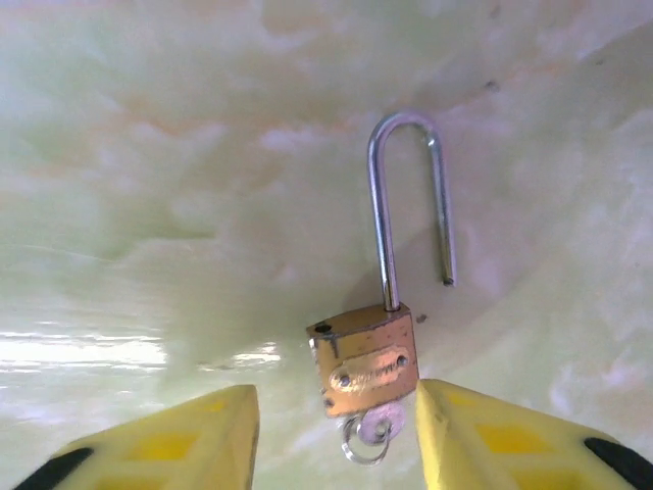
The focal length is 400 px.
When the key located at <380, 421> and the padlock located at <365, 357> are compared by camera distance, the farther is the key.
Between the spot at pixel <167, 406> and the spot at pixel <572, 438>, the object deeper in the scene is the spot at pixel <167, 406>.
